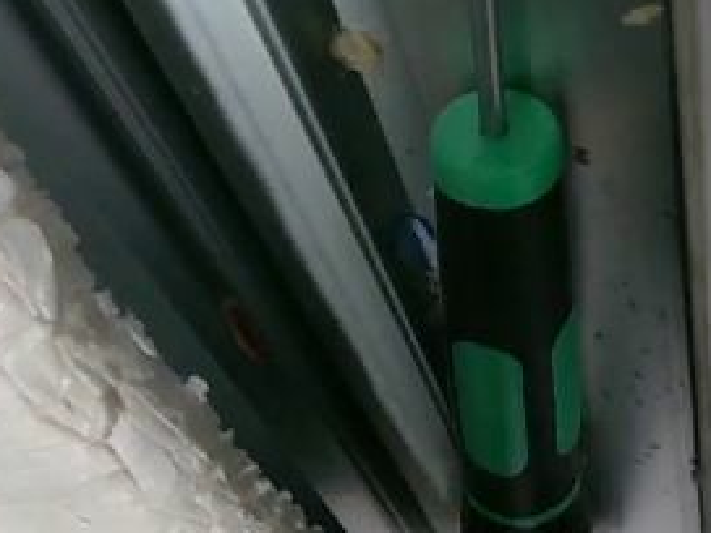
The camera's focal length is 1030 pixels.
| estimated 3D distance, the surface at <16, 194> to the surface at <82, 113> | 0.008 m. |
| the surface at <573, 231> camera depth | 0.080 m. |
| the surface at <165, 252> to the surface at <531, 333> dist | 0.029 m. |
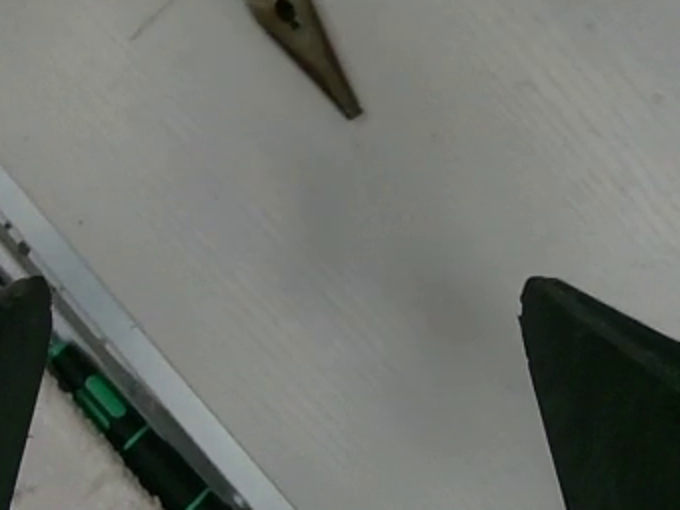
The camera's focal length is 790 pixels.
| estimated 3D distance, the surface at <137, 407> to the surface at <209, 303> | 0.052 m. |
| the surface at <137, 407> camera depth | 0.310 m. |
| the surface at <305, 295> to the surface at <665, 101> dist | 0.144 m. |
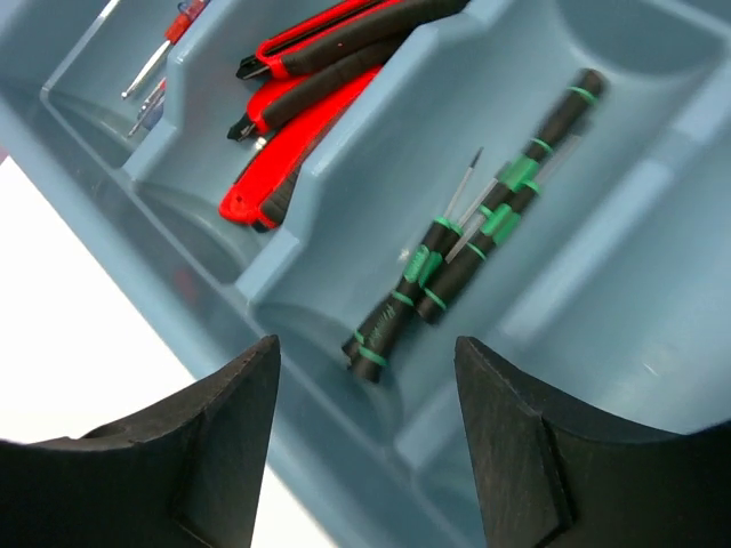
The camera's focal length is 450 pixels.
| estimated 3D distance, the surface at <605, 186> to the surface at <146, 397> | 0.316 m. |
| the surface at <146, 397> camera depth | 0.307 m. |
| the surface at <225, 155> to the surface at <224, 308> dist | 0.122 m. |
